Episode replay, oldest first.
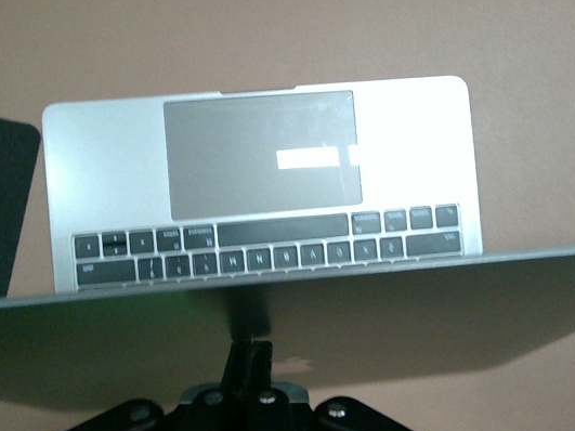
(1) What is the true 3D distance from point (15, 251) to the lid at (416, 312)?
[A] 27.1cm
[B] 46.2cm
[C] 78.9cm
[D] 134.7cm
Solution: A
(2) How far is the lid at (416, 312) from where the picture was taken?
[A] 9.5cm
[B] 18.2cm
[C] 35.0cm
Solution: B
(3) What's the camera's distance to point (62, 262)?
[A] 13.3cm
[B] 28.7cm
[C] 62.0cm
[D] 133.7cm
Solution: B
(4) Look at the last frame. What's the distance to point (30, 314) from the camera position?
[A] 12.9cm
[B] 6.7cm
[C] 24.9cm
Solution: A
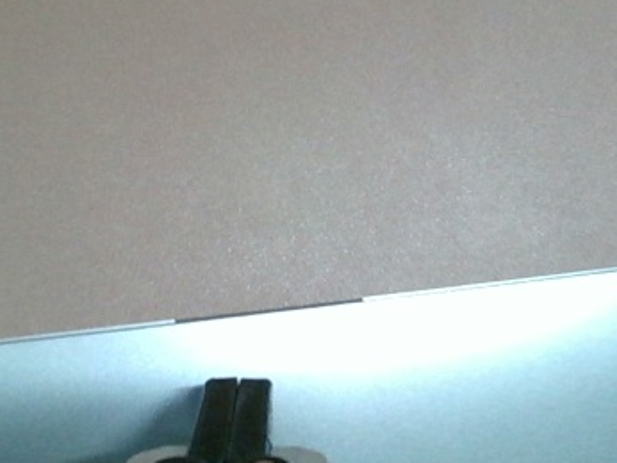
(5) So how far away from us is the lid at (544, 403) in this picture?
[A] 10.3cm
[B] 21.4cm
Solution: B
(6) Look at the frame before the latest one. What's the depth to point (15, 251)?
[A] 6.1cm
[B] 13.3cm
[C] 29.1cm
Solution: C
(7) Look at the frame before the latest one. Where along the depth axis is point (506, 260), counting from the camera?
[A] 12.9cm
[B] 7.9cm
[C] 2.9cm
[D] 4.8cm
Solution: A
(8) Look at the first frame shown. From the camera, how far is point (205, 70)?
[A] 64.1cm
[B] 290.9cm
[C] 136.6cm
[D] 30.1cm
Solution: D
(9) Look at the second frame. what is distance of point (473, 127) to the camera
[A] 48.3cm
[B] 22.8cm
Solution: B
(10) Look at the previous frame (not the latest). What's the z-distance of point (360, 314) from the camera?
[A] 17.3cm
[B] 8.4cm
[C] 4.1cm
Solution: A
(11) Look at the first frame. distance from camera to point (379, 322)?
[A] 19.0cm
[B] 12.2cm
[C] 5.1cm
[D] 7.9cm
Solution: A
